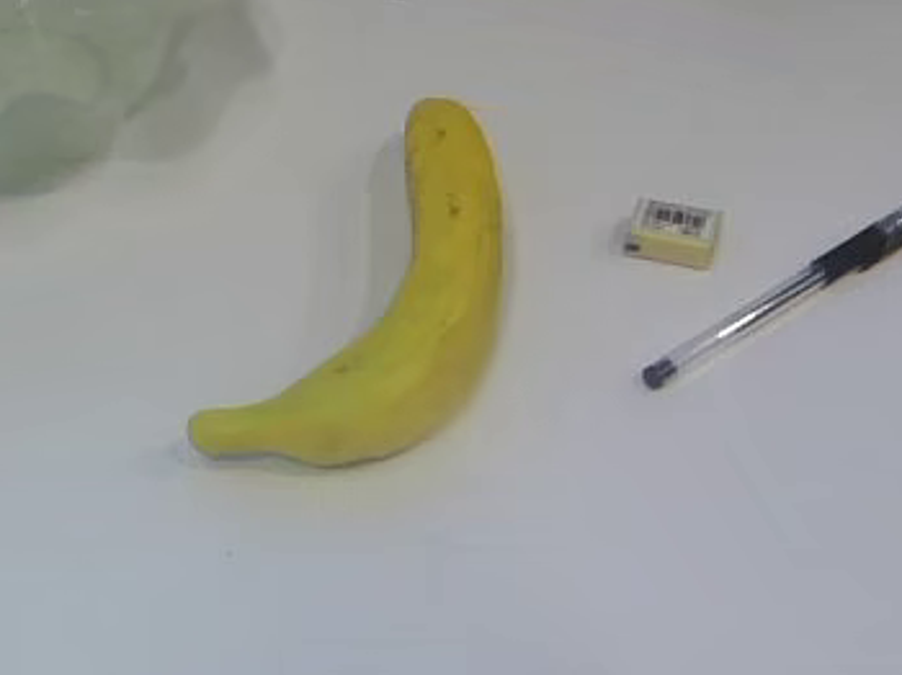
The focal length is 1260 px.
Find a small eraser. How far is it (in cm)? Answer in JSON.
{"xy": [666, 230], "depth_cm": 47.8}
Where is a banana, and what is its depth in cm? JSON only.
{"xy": [408, 377], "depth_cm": 41.5}
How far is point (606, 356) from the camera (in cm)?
45.6
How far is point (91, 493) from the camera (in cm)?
43.5
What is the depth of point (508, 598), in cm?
39.8
